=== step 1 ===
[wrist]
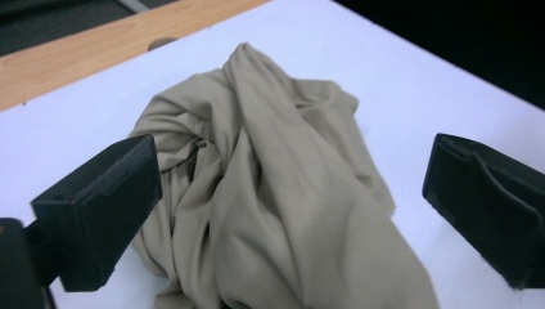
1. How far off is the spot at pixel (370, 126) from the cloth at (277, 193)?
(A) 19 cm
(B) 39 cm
(A) 19 cm
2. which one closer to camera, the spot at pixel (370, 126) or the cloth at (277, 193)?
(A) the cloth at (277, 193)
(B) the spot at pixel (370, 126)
(A) the cloth at (277, 193)
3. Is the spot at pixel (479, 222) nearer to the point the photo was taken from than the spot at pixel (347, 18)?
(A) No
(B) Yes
(B) Yes
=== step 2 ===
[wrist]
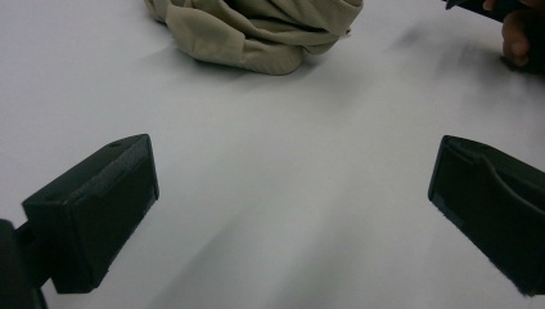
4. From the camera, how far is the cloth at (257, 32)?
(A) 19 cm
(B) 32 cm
(A) 19 cm
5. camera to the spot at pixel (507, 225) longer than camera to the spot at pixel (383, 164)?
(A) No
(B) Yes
(A) No
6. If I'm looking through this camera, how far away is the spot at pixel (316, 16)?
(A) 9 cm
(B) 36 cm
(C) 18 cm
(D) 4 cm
(C) 18 cm
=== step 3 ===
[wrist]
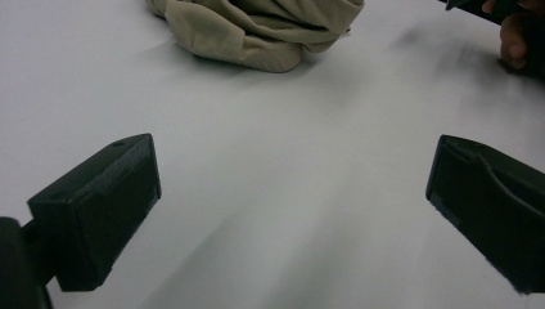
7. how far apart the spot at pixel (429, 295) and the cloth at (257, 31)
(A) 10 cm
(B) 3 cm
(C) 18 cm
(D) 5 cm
(C) 18 cm
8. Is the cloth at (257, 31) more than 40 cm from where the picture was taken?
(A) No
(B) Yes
(A) No
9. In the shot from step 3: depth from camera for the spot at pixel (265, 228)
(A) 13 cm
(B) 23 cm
(A) 13 cm
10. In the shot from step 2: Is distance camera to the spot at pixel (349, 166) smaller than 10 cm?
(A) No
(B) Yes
(A) No
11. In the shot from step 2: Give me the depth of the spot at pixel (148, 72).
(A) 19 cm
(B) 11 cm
(A) 19 cm
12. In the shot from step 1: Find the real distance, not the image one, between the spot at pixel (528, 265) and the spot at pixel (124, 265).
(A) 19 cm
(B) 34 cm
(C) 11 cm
(A) 19 cm
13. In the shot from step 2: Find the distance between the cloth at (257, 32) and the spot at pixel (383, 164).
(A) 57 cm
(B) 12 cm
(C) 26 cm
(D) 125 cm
(B) 12 cm
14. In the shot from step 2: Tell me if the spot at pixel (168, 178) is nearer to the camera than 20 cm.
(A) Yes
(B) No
(A) Yes
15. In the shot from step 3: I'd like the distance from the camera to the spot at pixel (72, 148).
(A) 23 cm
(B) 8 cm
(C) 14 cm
(C) 14 cm
